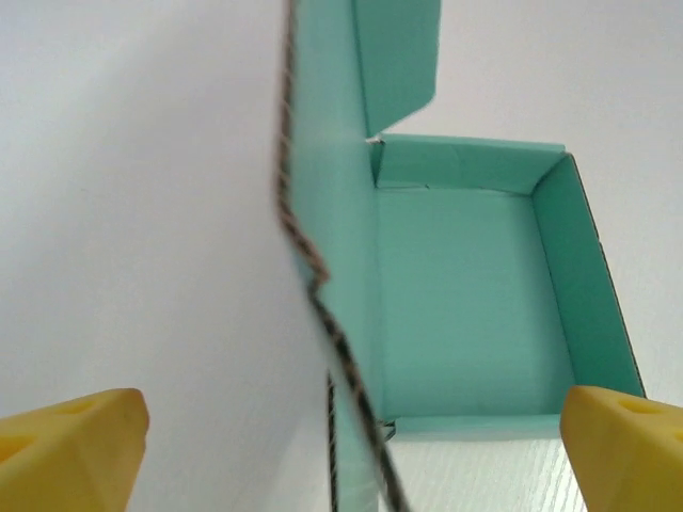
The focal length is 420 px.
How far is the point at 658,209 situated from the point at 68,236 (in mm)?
356

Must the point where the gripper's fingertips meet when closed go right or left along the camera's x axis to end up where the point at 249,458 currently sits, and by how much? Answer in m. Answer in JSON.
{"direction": "left", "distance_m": 0.042}

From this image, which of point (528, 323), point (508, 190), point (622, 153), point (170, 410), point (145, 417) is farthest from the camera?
point (622, 153)

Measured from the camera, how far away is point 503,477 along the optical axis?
0.620 ft

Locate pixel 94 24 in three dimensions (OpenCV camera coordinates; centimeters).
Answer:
(-18.0, -17.1, 30.5)

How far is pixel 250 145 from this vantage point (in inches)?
10.43

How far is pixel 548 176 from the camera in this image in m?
0.240

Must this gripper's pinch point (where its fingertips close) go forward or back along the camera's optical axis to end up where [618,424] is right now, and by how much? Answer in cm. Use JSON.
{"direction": "back", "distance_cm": 1.9}

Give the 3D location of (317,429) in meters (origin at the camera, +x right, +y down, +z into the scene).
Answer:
(-0.010, 0.080, 0.193)

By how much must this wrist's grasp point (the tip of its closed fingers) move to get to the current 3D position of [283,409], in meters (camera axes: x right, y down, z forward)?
(-0.028, 0.037, 0.103)

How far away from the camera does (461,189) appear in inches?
10.06

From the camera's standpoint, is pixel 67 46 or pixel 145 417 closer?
pixel 145 417

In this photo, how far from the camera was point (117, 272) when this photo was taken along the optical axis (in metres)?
0.220

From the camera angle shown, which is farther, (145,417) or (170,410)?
(170,410)

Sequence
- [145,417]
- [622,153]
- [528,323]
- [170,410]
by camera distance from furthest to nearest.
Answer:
1. [622,153]
2. [528,323]
3. [170,410]
4. [145,417]

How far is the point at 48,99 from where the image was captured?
10.60 inches

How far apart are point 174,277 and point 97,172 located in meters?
0.087

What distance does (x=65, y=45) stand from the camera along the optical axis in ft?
0.961

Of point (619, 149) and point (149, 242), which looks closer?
point (149, 242)

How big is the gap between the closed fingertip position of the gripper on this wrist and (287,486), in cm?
11.3

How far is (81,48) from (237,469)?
298 millimetres

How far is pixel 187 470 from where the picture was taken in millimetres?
181

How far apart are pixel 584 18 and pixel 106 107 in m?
0.386

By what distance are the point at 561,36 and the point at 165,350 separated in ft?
1.236

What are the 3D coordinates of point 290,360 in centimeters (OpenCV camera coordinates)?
(-2.3, 5.1, 20.6)

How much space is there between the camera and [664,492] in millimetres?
65

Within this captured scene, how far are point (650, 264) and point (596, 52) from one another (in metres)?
0.192
